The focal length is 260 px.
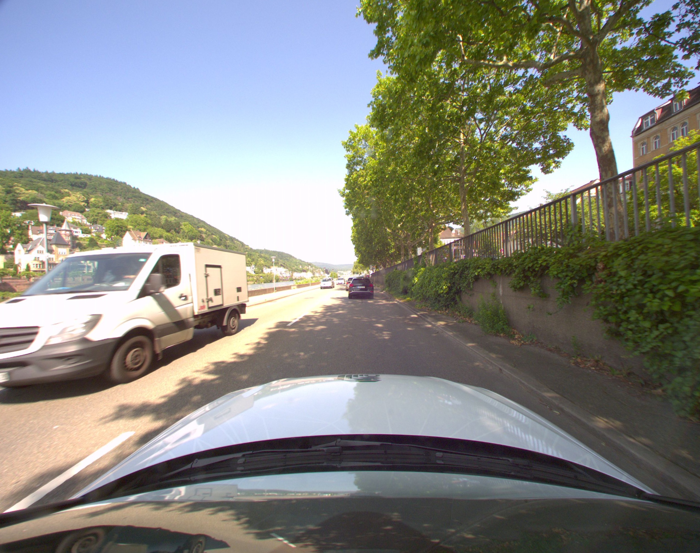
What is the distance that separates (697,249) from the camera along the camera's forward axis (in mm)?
2396

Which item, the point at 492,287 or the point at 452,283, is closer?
the point at 492,287

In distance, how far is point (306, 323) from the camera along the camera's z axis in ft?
28.8

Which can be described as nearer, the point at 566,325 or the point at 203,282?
the point at 566,325

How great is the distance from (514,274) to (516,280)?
24 centimetres

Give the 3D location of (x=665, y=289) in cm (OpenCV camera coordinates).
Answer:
(293, 14, 247)

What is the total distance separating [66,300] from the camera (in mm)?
4777

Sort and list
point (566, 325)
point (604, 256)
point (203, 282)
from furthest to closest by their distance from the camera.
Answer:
point (203, 282), point (566, 325), point (604, 256)

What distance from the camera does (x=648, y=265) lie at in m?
2.67

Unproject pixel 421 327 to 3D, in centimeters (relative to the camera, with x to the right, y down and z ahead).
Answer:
(197, 153, 774)

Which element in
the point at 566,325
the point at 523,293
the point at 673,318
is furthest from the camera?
the point at 523,293

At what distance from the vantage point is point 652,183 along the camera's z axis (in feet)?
10.4

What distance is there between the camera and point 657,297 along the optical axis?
2638mm

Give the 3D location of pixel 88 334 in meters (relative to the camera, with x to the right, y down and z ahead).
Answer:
(-4.23, 0.93, 4.15)

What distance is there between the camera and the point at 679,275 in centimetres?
240

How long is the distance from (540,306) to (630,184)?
2336mm

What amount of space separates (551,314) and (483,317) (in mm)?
1582

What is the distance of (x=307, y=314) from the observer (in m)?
10.8

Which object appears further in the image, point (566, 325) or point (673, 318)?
point (566, 325)

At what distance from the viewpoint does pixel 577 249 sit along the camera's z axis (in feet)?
13.4

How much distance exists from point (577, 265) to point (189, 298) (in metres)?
7.06

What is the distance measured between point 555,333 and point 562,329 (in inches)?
7.3

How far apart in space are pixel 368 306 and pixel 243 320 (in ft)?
22.3
